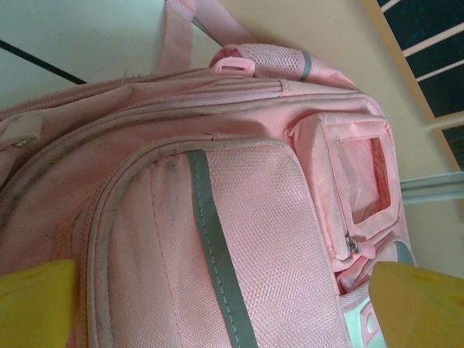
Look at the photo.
(1) The pink backpack at (143, 194) stays put; if you carried the grey strip at (223, 275) there, would you move it right or left across the image?
Solution: left
(2) Which sideways move, left or right, lines the gripper up with the pink strap at (189, 0)?
Solution: left
(3) As the frame is displayed, does the pink backpack at (143, 194) sit down or up from the pink strap at (189, 0)?
Solution: down
(4) compared to the pink strap at (189, 0), is the grey strip at (223, 275) farther from or closer to the camera?
Solution: closer
(5) In the image, to move the grey strip at (223, 275) to the pink backpack at (143, 194), is the direction down or up?
Solution: up
(6) Okay, so there's the pink strap at (189, 0). Is the pink backpack at (143, 194) closer to the camera than that, or farther?
Solution: closer
